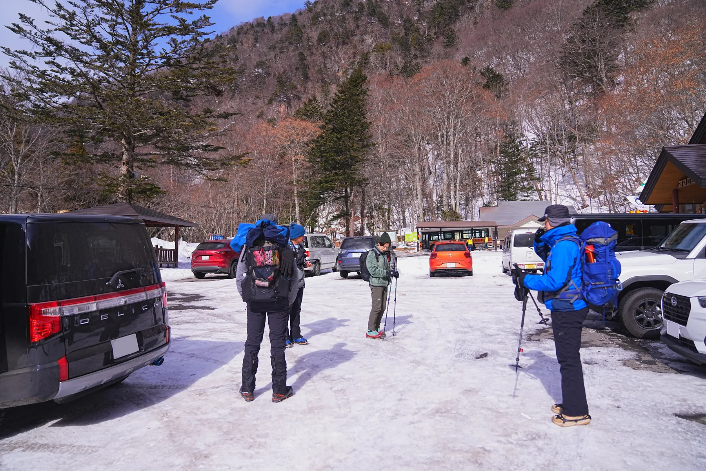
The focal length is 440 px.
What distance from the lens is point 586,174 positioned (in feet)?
172

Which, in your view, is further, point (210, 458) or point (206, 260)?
point (206, 260)

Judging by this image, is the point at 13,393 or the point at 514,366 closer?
the point at 13,393

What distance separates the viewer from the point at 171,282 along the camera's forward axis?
62.8 feet

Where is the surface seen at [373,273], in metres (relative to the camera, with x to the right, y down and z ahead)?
(0.33, 0.63, 7.30)

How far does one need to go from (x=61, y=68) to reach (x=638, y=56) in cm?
4213

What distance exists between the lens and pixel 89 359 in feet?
12.7

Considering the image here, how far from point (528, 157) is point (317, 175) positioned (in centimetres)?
3166

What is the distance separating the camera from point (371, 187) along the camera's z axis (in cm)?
6128

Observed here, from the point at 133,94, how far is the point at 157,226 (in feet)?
25.0

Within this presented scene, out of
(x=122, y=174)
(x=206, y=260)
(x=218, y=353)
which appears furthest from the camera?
(x=122, y=174)

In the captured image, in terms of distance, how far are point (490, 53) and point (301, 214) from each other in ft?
149

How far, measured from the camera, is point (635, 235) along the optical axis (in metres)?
10.6

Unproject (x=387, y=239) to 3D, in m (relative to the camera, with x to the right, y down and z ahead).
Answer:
(0.57, 0.07, 7.26)

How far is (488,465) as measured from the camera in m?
3.18

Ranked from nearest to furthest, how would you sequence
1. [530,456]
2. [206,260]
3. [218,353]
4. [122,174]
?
[530,456]
[218,353]
[206,260]
[122,174]

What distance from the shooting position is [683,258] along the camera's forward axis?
689cm

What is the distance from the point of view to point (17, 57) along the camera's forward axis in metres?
23.3

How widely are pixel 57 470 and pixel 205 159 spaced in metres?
26.5

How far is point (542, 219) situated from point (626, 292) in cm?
412

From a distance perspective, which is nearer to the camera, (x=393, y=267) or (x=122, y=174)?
(x=393, y=267)

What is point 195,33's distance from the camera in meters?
26.6

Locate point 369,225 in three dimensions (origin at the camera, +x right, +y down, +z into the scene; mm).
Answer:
(2411, -1504, 64062)
